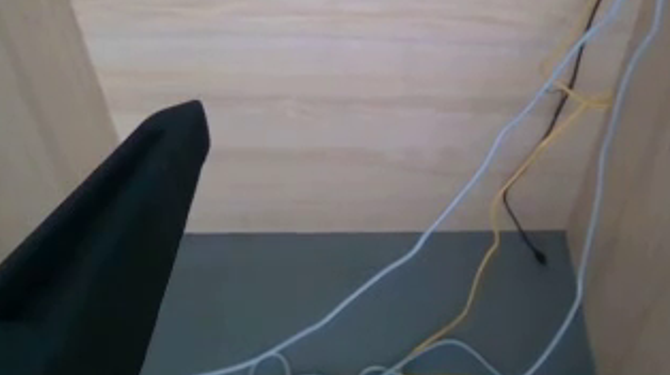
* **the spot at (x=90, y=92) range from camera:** 96.8 cm
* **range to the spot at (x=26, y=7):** 80.9 cm
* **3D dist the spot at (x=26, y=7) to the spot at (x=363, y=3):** 36.9 cm
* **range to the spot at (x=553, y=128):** 102.8 cm
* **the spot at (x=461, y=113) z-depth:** 101.8 cm
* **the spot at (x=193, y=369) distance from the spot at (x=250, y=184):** 28.1 cm
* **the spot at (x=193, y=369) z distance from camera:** 109.4 cm
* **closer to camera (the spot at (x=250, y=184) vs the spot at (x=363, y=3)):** The spot at (x=363, y=3)
